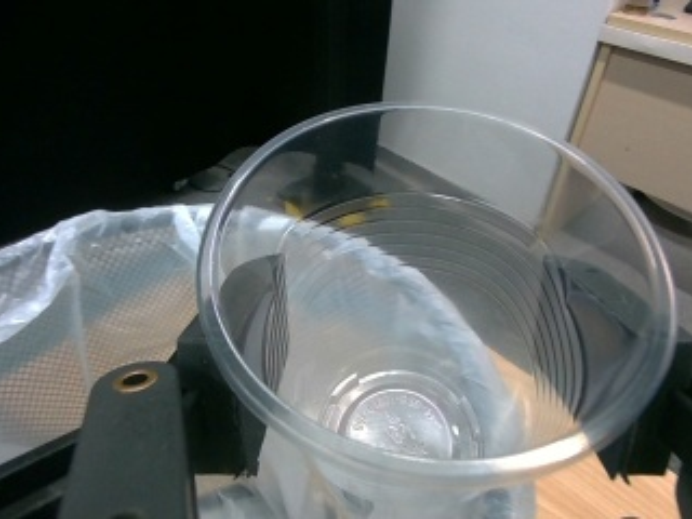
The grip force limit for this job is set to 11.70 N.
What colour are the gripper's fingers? The gripper's fingers are black.
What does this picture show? A gripper with black fingers is holding a clear plastic cup near a lined mesh bin.
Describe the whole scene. A clear, empty plastic cup is held between two black gripper fingers in the foreground. Behind it is a mesh bin with a translucent plastic liner, standing on a wood-look surface. Further back are a large black area, a pale wall and part of a light-coloured piece of furniture.
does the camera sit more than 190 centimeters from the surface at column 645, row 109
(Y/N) N
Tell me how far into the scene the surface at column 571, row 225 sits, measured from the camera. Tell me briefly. About 9.9 centimeters from the camera.
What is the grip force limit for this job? 11.70 N
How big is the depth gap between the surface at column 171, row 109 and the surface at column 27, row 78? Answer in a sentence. Depth difference is 37.1 centimeters.
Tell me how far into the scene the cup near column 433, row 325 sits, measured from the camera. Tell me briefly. 15.8 centimeters, roughly.
